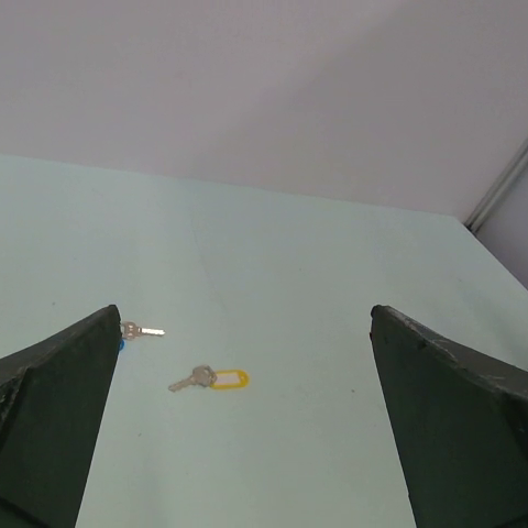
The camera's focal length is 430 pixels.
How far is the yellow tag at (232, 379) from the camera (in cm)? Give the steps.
Physical size ~ 3.7 cm
Edge pixels: (217, 379), (249, 379)
Size in pixels = 249 - 217 = 32 px
Depth = focal length * physical size / size in pixels = 430 * 3.7 / 32 = 49.7 cm
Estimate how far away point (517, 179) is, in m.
0.960
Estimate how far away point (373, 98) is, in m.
0.761
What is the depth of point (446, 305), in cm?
72.4
